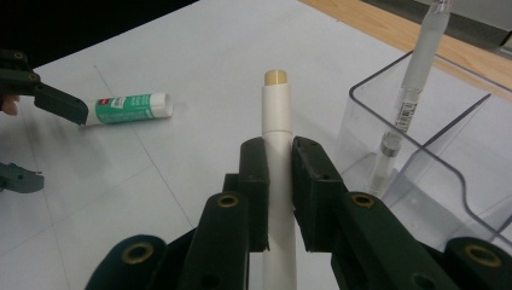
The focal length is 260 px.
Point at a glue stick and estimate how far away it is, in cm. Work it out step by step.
Position in the image: (150, 105)
Endpoints: (127, 97), (129, 121)
Size in pixels = sqrt((129 - 127)**2 + (121 - 97)**2) = 24 px
Physical size ~ 2.4 cm
Distance from the camera = focal length * physical size / size in pixels = 260 * 2.4 / 24 = 26.0 cm
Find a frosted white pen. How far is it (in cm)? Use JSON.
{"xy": [279, 268], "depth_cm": 8.3}
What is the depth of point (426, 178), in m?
0.117
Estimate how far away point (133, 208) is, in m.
0.216
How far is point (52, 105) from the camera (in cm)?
21.3
